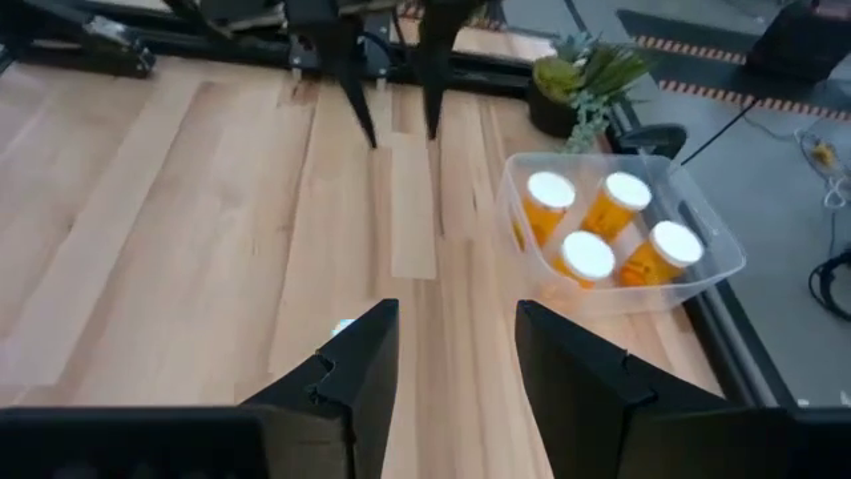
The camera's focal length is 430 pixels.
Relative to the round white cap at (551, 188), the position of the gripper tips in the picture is lower.
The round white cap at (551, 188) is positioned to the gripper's right.
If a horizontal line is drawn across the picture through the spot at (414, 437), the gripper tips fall above it.
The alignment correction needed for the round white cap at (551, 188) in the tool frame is 10.7 centimetres right and 3.7 centimetres down.
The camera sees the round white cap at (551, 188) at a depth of 39.5 centimetres.
